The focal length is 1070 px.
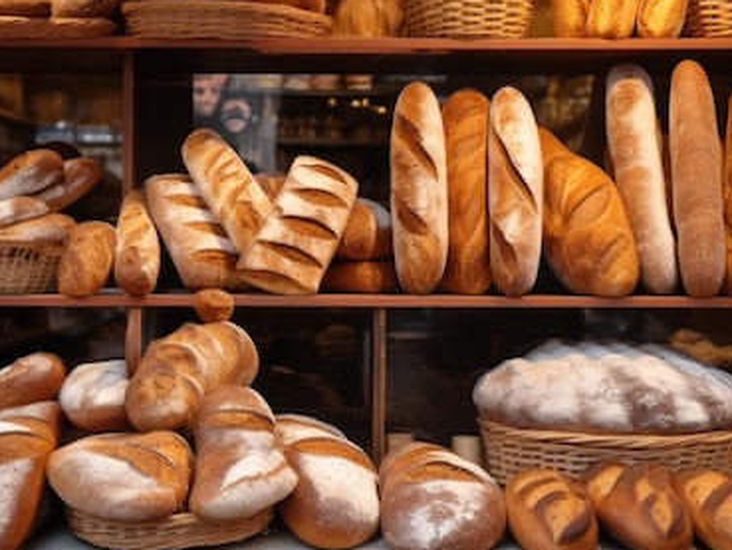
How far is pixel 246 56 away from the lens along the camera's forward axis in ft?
8.22

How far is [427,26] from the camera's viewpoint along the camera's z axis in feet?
7.84

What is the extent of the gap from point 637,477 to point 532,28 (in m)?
1.29

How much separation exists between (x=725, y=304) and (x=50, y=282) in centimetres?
150

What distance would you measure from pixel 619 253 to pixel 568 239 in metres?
0.12

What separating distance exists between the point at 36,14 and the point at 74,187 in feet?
1.34

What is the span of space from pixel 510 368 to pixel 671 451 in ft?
1.23

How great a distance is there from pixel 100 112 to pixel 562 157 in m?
1.29

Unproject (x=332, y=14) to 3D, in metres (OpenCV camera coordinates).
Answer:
(-0.08, -0.63, 2.55)

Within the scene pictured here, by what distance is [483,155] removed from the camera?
2.41 m

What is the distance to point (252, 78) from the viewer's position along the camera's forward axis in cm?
285

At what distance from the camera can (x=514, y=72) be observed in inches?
108

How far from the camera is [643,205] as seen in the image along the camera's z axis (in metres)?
2.37

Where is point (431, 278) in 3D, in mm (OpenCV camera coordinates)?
(143, 8, 2341)

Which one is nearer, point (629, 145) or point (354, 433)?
point (629, 145)

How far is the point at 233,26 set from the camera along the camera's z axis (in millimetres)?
2331

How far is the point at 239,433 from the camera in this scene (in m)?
2.01

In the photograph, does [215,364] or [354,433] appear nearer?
[215,364]

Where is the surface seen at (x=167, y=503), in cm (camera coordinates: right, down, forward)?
(-35, 40, 190)

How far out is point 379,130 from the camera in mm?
2888

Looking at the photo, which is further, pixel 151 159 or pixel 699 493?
pixel 151 159
